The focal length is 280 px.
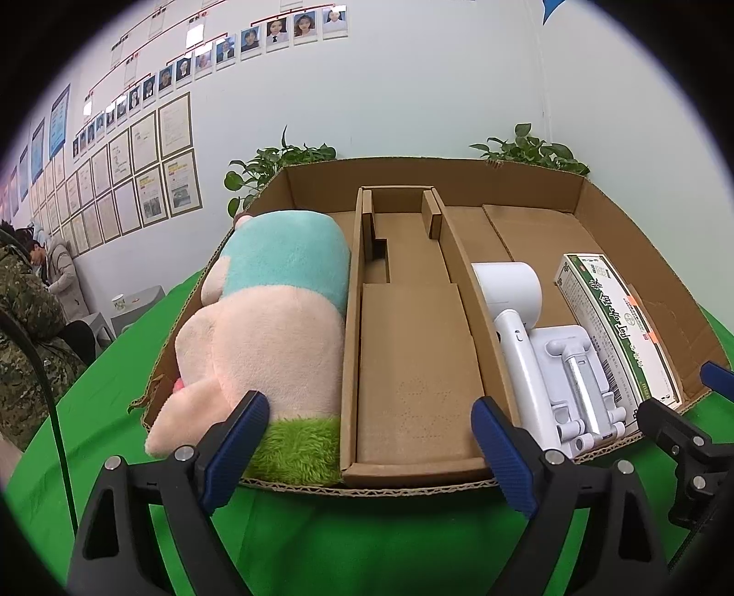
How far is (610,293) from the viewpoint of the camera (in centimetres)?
17.0

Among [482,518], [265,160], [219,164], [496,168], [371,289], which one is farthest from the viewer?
[219,164]

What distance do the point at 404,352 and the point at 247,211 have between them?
0.623ft

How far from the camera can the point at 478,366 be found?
0.477 ft

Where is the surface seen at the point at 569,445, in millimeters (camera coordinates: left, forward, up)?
(-130, 134, -84)

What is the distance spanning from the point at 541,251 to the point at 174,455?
353 mm

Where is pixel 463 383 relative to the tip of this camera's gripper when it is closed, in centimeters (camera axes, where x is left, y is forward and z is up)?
(-5.0, 0.9, 0.0)

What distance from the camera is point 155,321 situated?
14.31 inches

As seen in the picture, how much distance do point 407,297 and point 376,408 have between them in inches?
3.12

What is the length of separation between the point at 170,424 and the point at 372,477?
3.20 inches

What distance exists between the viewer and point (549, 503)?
48mm

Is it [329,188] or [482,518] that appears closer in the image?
[482,518]

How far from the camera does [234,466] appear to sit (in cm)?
7.4

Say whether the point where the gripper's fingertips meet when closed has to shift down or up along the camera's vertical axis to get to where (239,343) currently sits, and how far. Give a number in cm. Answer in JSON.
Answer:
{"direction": "up", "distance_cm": 2.3}

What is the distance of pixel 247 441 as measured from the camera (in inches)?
3.36

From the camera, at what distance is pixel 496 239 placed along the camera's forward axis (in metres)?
0.29

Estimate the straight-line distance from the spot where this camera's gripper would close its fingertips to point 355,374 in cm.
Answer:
1.0

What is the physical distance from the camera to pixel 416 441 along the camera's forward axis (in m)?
0.12

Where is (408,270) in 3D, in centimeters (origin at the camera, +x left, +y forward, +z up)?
(-3.1, 21.7, 3.6)

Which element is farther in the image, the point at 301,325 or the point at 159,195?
the point at 159,195

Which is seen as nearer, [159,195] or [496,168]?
[496,168]

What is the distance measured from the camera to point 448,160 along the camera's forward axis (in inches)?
11.98

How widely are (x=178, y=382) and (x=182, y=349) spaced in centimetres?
2.1

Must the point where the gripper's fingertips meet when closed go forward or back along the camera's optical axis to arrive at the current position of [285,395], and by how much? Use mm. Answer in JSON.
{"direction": "back", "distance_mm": 25}

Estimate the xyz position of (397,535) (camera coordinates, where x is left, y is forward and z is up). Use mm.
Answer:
(-16, 119, -119)

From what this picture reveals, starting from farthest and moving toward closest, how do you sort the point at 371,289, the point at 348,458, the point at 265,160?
the point at 265,160, the point at 371,289, the point at 348,458

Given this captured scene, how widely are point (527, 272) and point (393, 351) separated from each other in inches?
4.55
